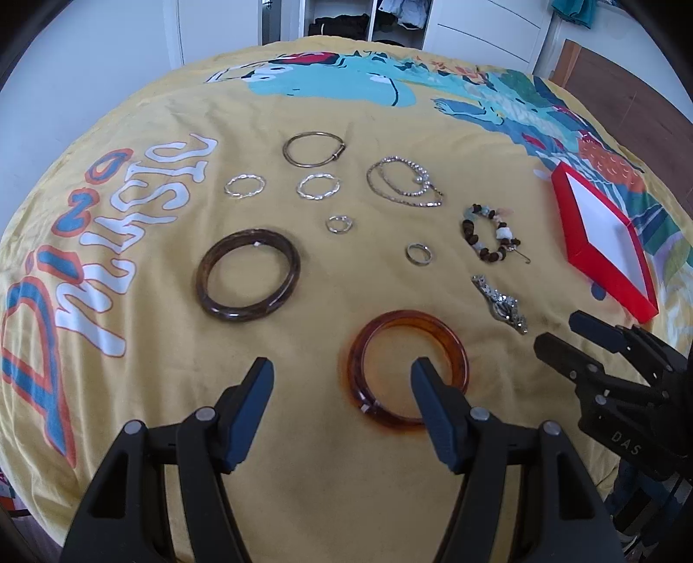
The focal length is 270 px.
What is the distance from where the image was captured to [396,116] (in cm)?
32.0

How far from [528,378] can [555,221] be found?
0.741ft

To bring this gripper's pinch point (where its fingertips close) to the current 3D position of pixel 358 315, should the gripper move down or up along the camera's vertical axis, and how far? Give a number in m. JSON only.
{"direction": "up", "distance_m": 0.021}

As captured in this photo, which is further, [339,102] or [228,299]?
[339,102]

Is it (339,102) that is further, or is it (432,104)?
(432,104)

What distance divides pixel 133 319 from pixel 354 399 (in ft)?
0.508

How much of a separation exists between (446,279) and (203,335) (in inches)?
6.82

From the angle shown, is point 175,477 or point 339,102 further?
point 339,102

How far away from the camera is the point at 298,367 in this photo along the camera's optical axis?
0.477 feet

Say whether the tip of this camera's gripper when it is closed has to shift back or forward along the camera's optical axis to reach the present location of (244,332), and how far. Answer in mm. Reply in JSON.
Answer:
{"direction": "forward", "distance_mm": 21}

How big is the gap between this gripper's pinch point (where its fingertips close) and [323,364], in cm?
2.2

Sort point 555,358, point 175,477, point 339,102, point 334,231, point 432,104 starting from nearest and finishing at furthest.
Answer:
1. point 175,477
2. point 555,358
3. point 334,231
4. point 339,102
5. point 432,104

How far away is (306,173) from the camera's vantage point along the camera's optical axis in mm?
240

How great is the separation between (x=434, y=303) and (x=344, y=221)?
9.5 cm

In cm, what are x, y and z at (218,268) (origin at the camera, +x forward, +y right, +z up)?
(17.3, -8.8, 1.7)

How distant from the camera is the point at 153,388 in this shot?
0.123 meters

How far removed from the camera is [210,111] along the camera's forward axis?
0.303 meters

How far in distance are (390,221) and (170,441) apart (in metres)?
0.207

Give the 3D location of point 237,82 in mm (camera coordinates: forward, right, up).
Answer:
(384, -216, 429)

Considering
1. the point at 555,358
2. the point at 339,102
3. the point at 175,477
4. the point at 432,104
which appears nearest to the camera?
the point at 175,477

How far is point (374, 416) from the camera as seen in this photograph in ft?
0.439

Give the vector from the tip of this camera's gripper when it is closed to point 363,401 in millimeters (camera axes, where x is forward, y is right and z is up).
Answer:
(5, 11, -24)

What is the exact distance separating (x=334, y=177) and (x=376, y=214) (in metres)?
0.061

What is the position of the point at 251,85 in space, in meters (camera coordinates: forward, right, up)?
(0.370, -0.174, 0.394)

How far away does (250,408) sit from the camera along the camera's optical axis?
8.4 centimetres

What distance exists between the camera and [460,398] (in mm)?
81

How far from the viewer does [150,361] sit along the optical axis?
0.130 m
